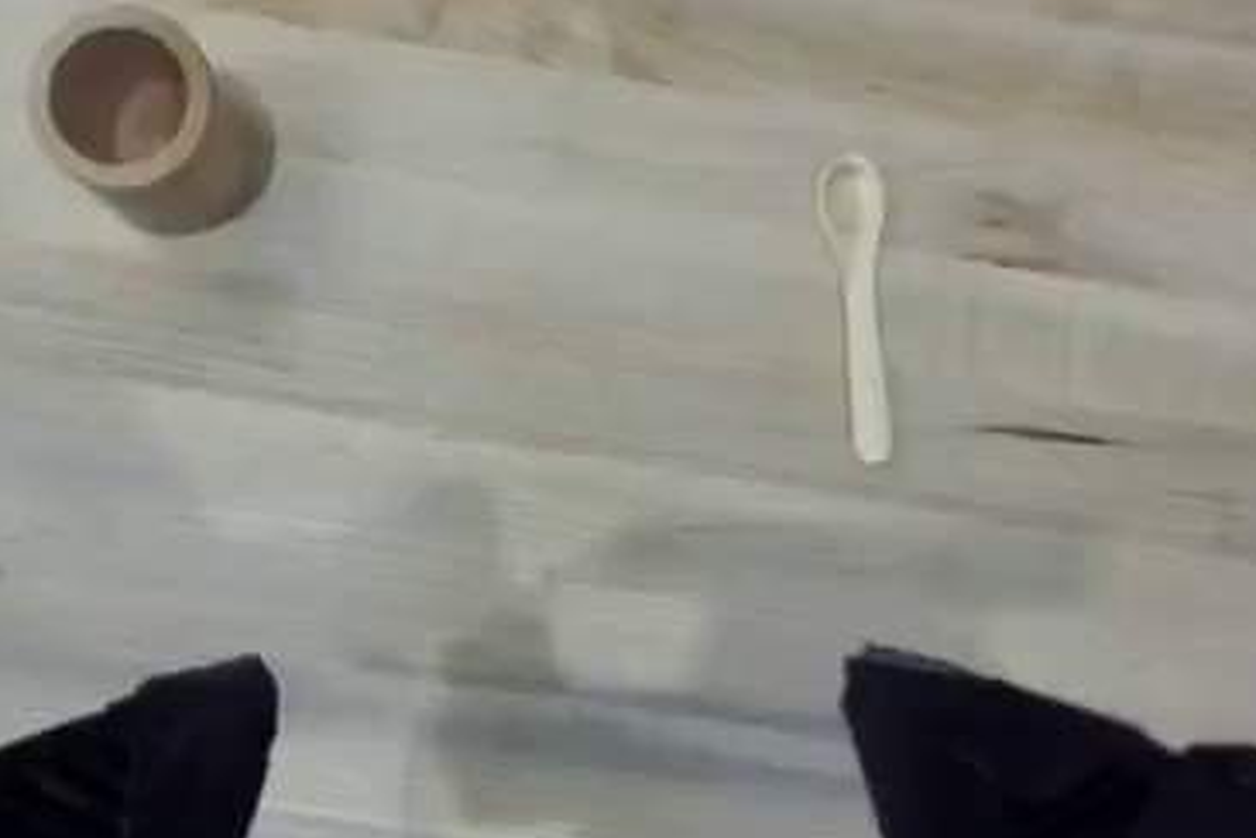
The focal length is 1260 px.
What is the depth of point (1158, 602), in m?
0.46
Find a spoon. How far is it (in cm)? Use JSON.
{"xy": [852, 187], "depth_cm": 45.7}
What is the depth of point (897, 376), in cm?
46.0
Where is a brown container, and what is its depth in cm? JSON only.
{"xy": [149, 125], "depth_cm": 43.4}
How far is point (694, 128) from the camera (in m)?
0.46
